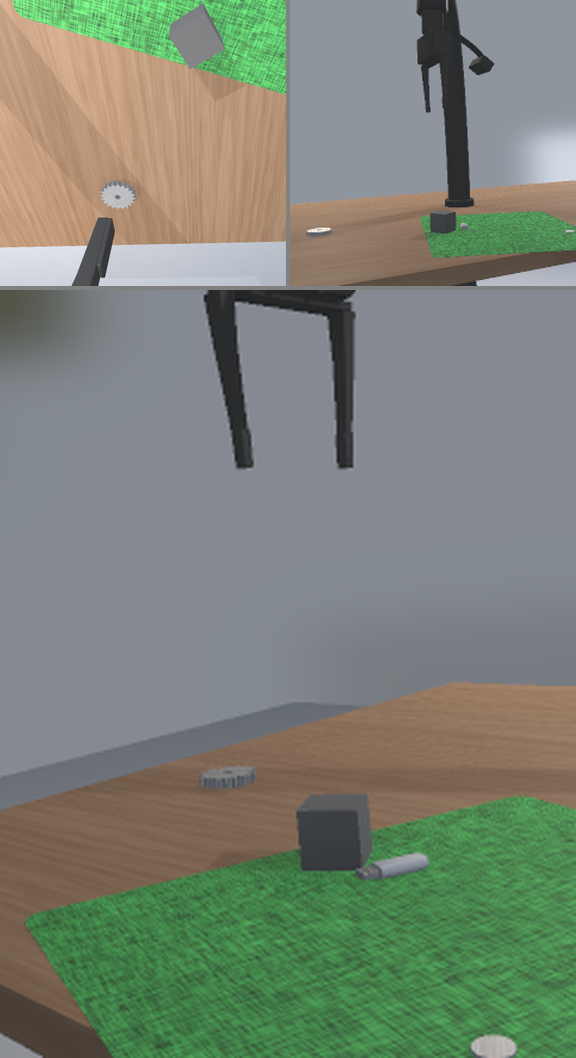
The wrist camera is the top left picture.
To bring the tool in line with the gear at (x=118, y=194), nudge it left.
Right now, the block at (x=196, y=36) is 0.22 metres from the gripper tips.
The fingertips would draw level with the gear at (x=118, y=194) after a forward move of 0.25 metres.
